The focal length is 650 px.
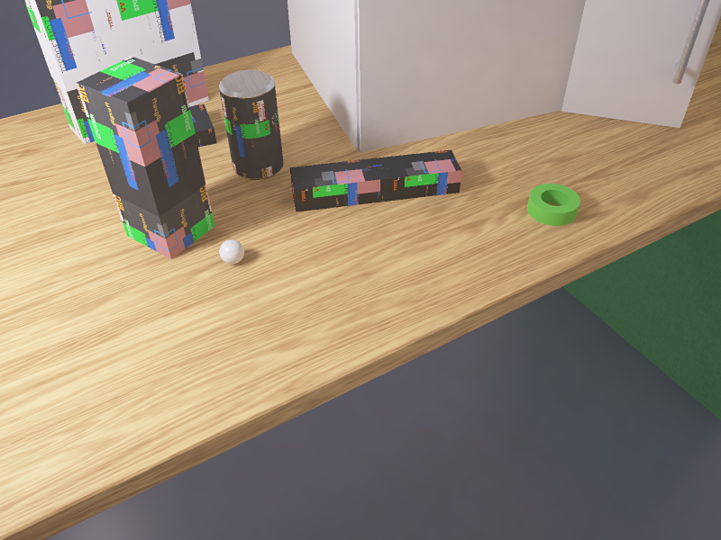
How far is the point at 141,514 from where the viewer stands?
54.58 inches

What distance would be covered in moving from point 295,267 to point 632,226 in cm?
39.2

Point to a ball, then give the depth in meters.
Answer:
(232,251), 0.701 meters

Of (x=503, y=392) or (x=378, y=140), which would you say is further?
(x=503, y=392)

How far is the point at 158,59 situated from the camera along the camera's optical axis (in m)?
0.903

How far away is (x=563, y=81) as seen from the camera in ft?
3.023

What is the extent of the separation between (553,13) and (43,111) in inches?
29.10

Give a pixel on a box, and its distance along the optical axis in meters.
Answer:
(149, 153), 0.639 meters

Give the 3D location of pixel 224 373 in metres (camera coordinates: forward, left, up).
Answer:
(0.608, 0.126, -0.096)

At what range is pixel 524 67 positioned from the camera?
881 millimetres

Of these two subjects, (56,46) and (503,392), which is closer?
(56,46)

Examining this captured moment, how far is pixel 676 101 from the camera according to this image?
2.910 feet

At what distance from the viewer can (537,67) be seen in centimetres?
88.9

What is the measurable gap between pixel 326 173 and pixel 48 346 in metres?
0.357

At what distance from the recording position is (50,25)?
79.3cm

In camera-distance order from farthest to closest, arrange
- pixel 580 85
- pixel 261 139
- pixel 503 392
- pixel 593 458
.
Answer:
pixel 503 392, pixel 593 458, pixel 580 85, pixel 261 139

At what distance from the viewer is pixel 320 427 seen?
60.60 inches

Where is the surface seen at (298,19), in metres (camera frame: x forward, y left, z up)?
(1.008, 0.095, 0.388)

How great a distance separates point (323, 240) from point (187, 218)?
0.502ft
